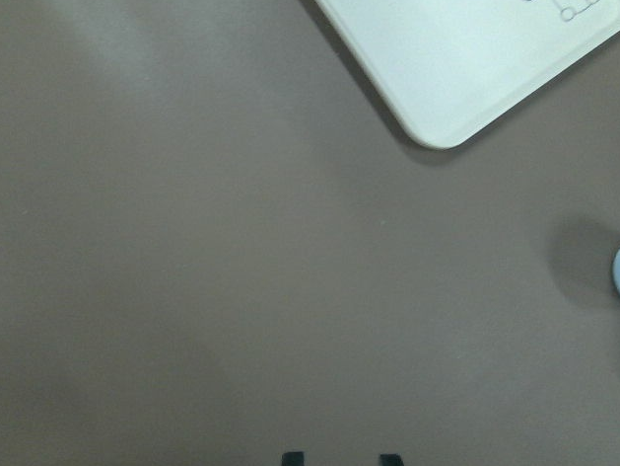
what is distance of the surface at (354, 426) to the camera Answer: 31.5 centimeters, roughly.
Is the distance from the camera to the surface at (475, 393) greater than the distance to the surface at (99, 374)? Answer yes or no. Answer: yes
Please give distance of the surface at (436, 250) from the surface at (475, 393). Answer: About 11.0 centimeters, straight-line.
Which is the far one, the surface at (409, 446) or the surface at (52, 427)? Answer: It would be the surface at (409, 446).
